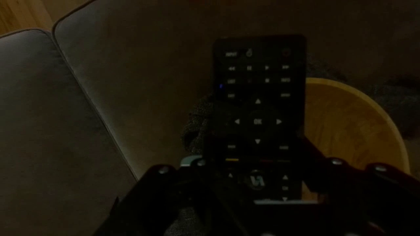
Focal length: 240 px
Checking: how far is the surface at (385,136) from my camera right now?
354 mm

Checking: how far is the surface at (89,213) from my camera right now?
535 mm

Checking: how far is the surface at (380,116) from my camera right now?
343 mm

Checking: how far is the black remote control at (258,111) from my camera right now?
151 mm

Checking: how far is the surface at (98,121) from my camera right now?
534 mm

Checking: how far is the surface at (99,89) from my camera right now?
518 mm

